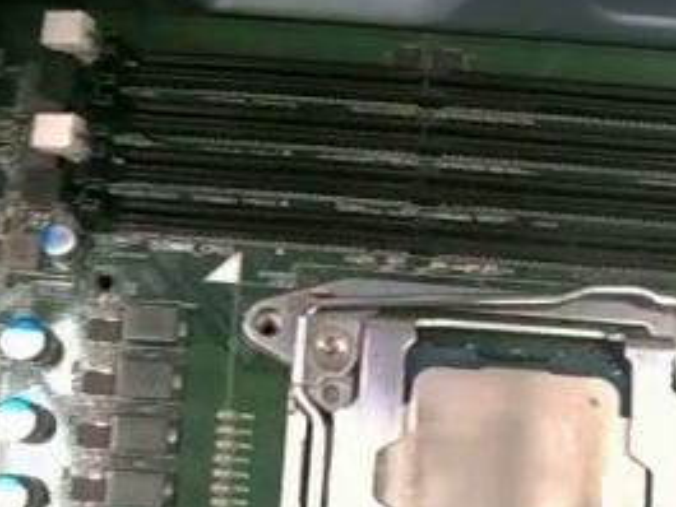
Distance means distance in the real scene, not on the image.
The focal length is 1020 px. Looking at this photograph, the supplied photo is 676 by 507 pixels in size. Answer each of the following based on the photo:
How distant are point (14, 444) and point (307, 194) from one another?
7.4 cm

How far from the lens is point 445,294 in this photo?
7.69 inches

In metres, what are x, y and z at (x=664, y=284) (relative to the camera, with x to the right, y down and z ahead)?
(0.063, 0.006, 0.199)

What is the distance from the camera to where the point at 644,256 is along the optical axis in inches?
7.80

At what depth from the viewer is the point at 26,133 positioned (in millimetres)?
201

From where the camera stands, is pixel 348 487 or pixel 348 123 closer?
pixel 348 487

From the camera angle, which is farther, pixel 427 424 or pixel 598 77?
pixel 598 77

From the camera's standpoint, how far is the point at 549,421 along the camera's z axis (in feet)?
0.605

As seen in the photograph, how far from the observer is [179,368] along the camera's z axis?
0.624ft

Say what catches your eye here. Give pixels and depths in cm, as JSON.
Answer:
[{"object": "cpu", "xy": [508, 490], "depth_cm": 18.1}]

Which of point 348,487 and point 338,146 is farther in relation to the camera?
point 338,146

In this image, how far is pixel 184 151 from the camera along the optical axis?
0.199 meters

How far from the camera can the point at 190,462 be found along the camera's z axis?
0.614 feet

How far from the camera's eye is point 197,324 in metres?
0.194

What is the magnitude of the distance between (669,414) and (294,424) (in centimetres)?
6.9

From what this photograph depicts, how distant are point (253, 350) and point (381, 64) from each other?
0.205ft

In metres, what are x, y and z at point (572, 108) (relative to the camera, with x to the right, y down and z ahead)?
(0.046, -0.028, 0.204)

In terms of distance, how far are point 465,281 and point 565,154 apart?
32 millimetres
